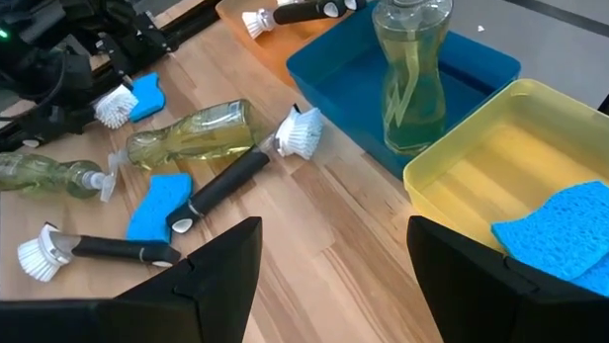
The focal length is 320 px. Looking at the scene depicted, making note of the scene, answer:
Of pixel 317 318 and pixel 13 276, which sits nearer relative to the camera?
pixel 317 318

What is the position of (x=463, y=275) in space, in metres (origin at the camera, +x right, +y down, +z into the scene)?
(0.037, 0.024, 0.074)

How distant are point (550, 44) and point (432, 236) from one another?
1.913 meters

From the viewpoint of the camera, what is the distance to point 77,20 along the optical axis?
23.69 inches

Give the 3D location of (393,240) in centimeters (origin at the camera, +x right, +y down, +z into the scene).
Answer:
(10.0, 7.7, 35.5)

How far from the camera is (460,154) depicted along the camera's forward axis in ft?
1.233

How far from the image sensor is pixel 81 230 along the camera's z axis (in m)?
0.493

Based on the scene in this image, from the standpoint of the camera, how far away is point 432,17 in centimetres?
24.1

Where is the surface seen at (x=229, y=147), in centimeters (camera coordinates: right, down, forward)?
(-10.8, -3.4, 46.8)

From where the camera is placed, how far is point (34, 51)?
50.0cm

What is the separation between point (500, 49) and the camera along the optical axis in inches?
61.63

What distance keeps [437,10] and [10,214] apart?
2.354 feet

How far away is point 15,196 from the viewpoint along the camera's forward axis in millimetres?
582

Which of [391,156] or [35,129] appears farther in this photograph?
[35,129]

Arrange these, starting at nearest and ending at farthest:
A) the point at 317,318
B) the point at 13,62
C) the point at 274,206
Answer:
the point at 317,318
the point at 274,206
the point at 13,62

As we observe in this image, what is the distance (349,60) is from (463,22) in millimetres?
1575

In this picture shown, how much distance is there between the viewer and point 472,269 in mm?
71

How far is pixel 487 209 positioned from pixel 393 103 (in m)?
0.157

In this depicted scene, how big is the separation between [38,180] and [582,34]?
209.4 centimetres

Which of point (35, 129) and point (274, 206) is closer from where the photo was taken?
point (274, 206)

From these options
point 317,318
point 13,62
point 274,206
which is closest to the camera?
point 317,318

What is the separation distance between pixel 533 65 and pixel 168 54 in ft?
5.181

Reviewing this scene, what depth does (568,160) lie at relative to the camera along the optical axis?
0.345 meters
